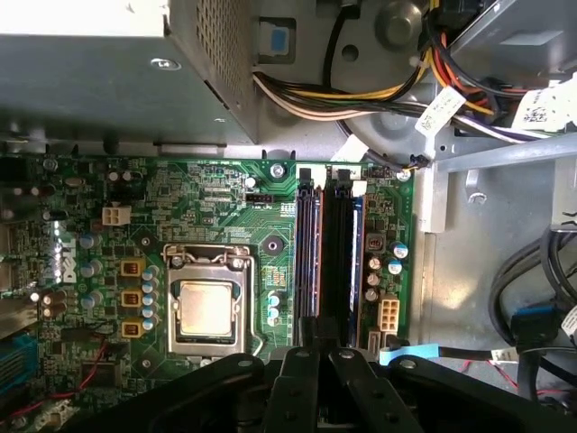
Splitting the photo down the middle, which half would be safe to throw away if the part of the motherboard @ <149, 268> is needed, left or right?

right

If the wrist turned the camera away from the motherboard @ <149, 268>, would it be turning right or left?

right

